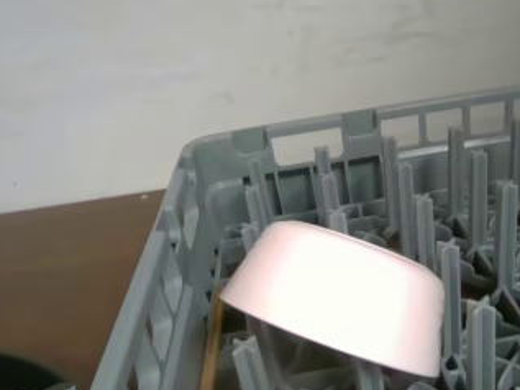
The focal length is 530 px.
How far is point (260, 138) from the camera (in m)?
0.466
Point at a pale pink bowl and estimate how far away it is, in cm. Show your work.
Location: (330, 287)
Opposite edges: (248, 257), (440, 329)
Apparent span = √((440 - 248)² + (329 - 257)²) = 205 px
Real span ≈ 10.0 cm
Depth = focal length · real span / apparent span = 530 · 10.0 / 205 = 25.9 cm
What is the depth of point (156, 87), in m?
0.581
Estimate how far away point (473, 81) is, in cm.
60.2
